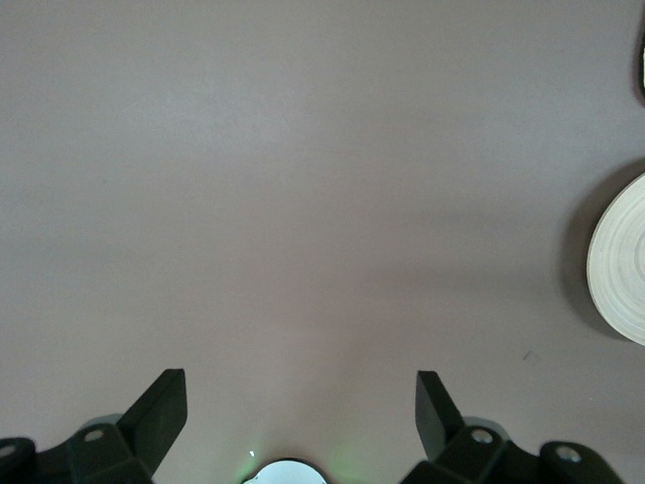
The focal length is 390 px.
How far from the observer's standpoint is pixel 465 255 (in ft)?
2.029

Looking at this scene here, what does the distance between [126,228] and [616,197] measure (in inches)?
29.37

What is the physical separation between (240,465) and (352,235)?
1.602ft

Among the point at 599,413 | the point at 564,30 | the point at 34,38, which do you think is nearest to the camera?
the point at 564,30

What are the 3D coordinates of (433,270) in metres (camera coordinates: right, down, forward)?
(0.173, 0.039, 0.626)

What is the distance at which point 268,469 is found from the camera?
71.2 cm

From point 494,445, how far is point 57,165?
0.727 meters

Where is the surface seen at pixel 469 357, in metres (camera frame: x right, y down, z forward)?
(0.242, 0.187, 0.657)

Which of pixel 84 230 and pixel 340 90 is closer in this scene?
pixel 340 90

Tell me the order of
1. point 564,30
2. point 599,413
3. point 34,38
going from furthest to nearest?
point 599,413
point 34,38
point 564,30

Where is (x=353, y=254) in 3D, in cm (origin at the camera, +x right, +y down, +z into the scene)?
(4.4, 1.3, 62.7)

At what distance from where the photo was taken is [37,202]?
25.08 inches

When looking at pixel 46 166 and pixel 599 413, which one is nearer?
pixel 46 166

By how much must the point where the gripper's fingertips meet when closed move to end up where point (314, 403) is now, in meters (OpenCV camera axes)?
(-0.009, 0.217, 0.528)

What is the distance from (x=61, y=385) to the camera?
71.3 cm

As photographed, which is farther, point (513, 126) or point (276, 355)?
point (276, 355)

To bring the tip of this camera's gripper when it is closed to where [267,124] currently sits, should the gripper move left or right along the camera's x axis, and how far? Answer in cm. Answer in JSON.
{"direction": "left", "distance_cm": 7.7}

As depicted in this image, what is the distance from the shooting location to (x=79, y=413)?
0.725 metres

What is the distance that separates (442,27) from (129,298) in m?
0.652

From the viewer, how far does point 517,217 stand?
0.601 metres

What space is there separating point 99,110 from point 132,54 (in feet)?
0.327

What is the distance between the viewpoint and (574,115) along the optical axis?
56.4cm

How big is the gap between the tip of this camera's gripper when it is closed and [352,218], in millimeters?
465

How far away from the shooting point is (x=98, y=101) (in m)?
0.596

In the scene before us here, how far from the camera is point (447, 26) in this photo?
1.792 feet

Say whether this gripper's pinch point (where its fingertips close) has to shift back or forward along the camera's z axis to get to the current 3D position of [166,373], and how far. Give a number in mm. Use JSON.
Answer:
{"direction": "back", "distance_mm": 22}

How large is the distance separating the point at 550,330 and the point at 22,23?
94.6 centimetres
